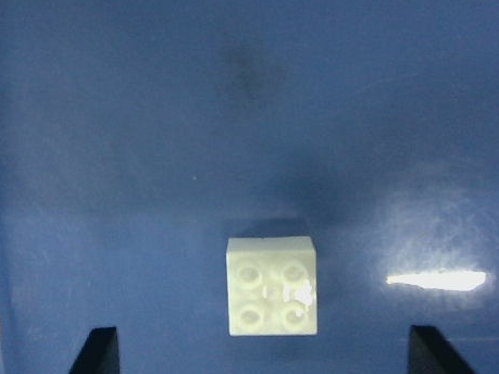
The horizontal offset in the image from the tool tip to the block is 0.4 centimetres right.
In the gripper's frame, the block sits relative to its pointing line, up or down, at 1.2 centimetres up.
To be level with the block, the gripper must still advance 2.5 centimetres.
